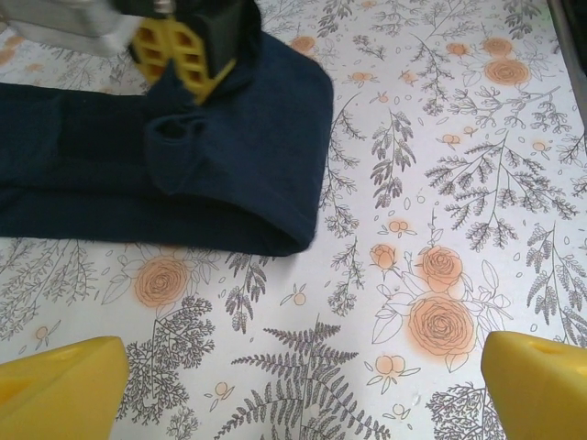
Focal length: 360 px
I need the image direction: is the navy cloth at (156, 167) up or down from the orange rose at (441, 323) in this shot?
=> up
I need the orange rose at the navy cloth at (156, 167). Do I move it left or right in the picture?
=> left
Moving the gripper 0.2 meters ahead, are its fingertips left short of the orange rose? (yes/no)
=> No
